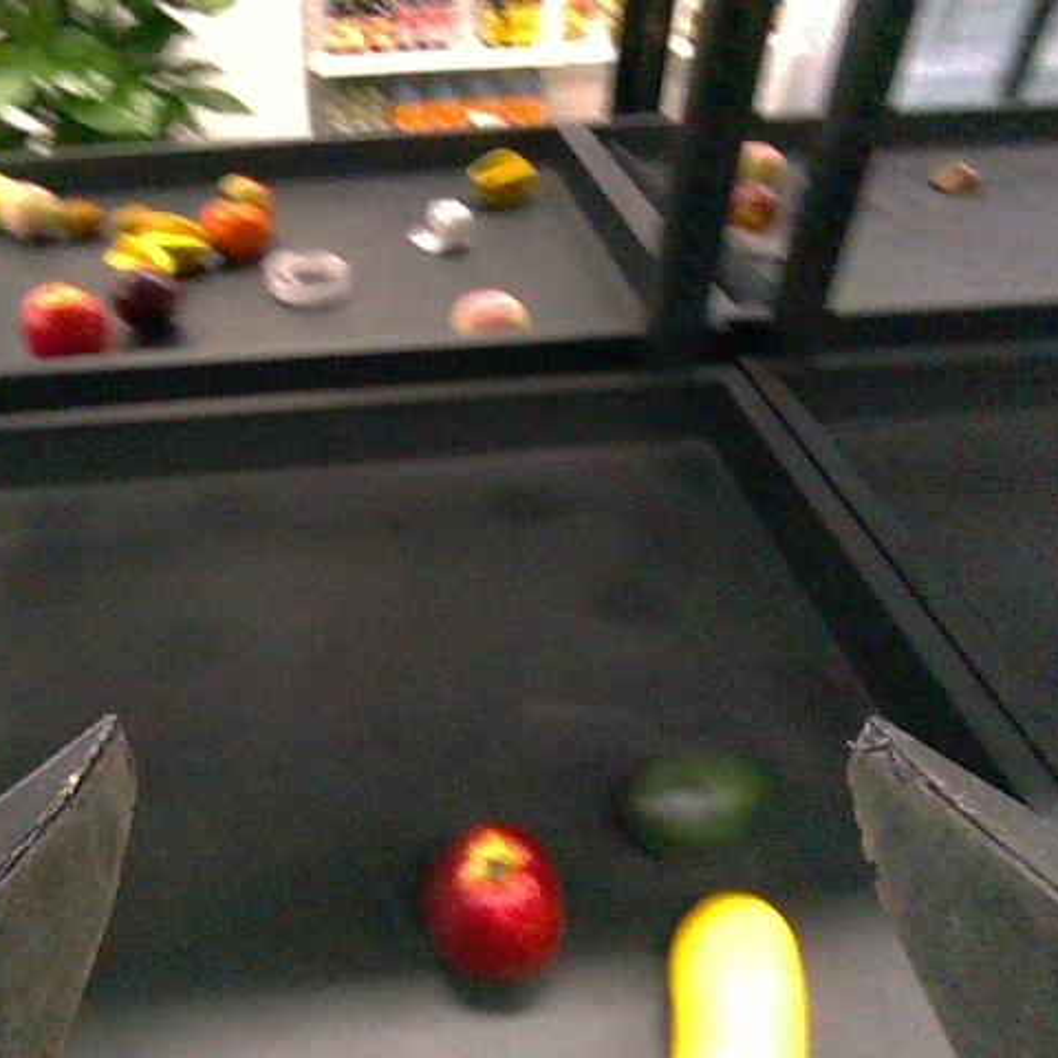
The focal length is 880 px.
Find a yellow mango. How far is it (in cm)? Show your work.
Location: (737, 984)
Edges: (668, 974), (805, 974)
Span in the image = 805 - 668 = 137 px
Real span ≈ 6.8 cm
Depth = focal length × real span / span in the image = 880 × 6.8 / 137 = 43.7 cm
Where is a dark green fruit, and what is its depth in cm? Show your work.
Location: (693, 799)
Edges: (689, 755), (702, 847)
Span in the image = √((702 - 689)² + (847 - 755)²) = 93 px
Real span ≈ 5.2 cm
Depth = focal length × real span / span in the image = 880 × 5.2 / 93 = 49.2 cm
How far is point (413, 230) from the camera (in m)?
1.268
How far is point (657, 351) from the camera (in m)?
0.853
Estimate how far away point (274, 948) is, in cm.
49.1
